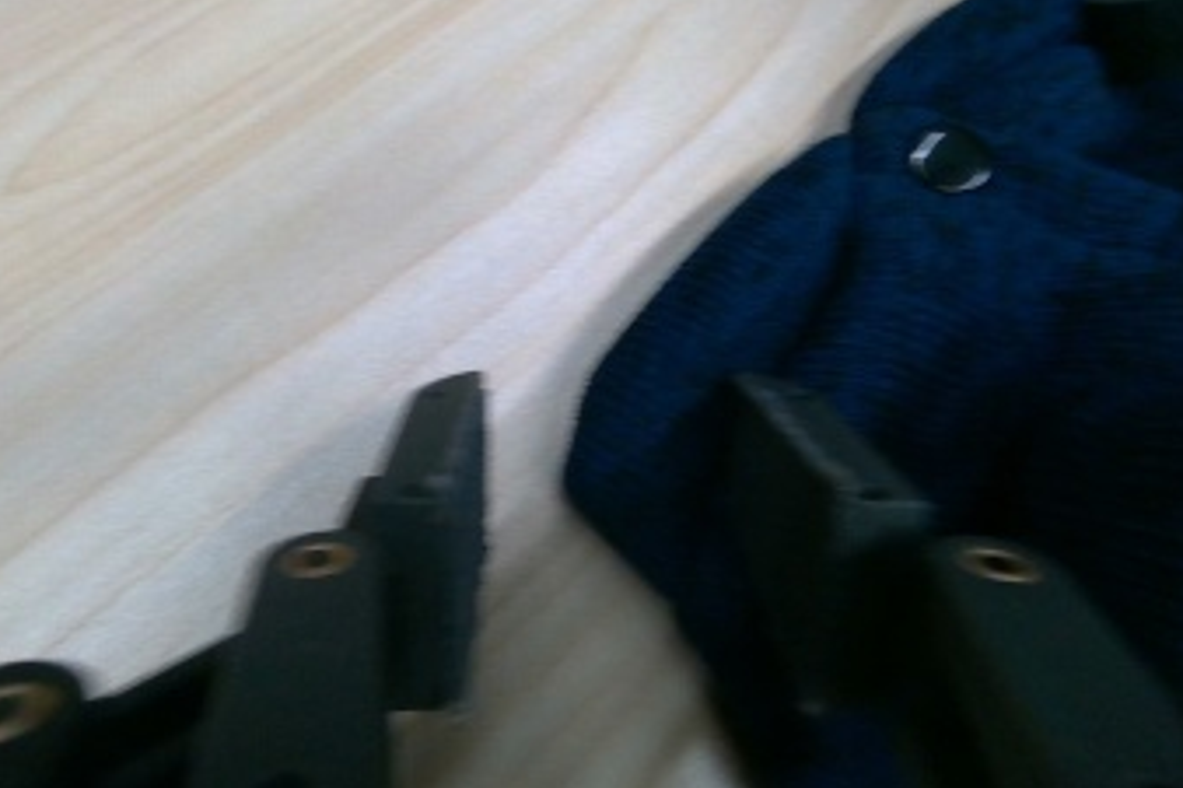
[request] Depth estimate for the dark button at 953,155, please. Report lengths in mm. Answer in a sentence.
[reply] In this image, the depth of the dark button at 953,155 is roughly 112 millimeters.
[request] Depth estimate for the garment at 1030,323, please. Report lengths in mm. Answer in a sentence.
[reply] In this image, the depth of the garment at 1030,323 is roughly 97 millimeters.
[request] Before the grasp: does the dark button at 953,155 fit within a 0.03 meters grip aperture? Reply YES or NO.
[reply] YES
